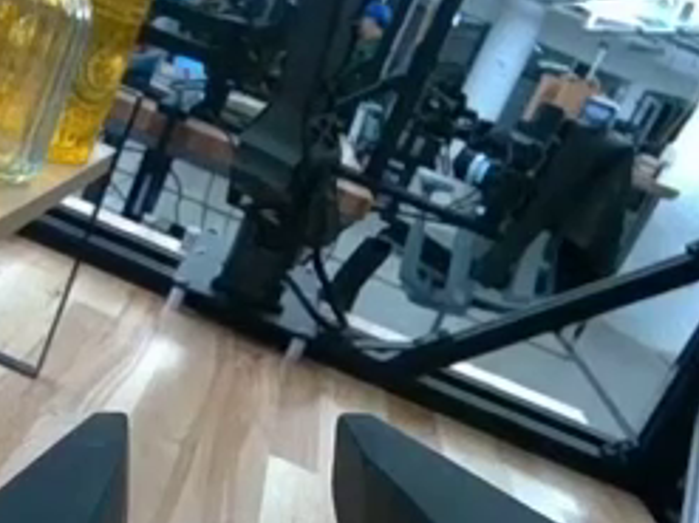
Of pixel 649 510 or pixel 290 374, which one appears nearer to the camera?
pixel 290 374

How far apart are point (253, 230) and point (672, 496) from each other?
1.305 feet

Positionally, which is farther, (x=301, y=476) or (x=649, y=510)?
(x=649, y=510)

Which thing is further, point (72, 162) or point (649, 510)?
point (649, 510)

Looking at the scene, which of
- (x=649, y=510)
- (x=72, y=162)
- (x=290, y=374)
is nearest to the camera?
(x=72, y=162)

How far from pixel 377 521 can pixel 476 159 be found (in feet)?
8.62

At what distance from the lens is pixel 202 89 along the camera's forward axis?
1854 millimetres

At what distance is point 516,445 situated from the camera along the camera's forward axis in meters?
0.80

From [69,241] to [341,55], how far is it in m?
0.27

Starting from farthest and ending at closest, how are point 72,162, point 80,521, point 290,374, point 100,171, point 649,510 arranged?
1. point 649,510
2. point 290,374
3. point 100,171
4. point 72,162
5. point 80,521

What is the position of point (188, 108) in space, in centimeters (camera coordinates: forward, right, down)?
(180.9, -32.3, -30.4)

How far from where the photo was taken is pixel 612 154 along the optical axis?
304.0 cm

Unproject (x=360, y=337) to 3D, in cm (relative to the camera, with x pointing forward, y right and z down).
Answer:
(80.8, 0.6, 6.6)

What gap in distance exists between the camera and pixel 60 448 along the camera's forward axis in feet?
0.29

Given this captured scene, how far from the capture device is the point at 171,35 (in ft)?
5.74

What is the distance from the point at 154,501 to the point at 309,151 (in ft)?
1.09

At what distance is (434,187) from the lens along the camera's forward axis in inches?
102.29

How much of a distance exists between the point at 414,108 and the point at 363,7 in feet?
6.21

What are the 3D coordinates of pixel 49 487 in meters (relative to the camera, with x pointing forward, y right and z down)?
(0.078, -0.027, 0.020)

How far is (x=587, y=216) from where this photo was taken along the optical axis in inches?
121.04

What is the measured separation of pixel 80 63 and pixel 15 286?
295mm

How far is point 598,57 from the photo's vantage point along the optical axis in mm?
4702

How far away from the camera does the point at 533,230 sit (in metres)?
2.94
